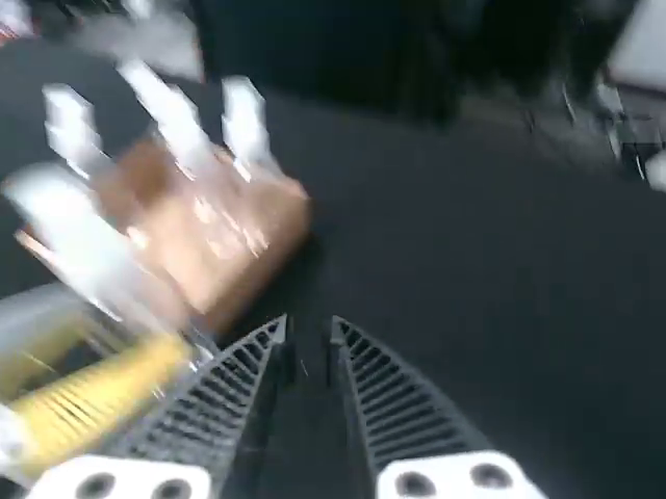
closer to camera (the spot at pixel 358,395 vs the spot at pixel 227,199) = the spot at pixel 358,395
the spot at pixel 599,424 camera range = 11.6 inches
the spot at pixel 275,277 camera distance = 14.0 inches
